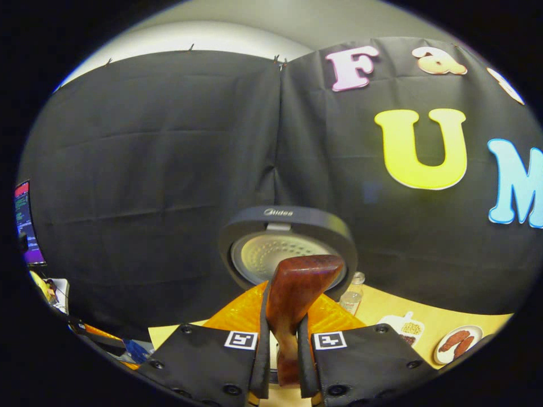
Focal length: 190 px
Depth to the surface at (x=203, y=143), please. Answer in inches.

~30.0 in

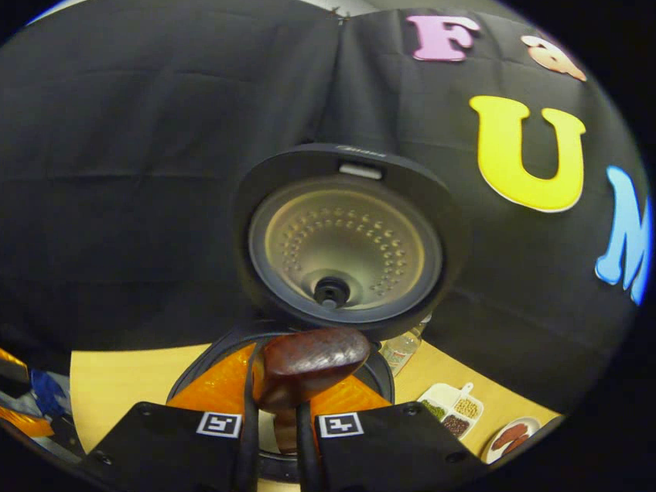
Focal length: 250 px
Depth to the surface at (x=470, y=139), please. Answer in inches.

~20.5 in

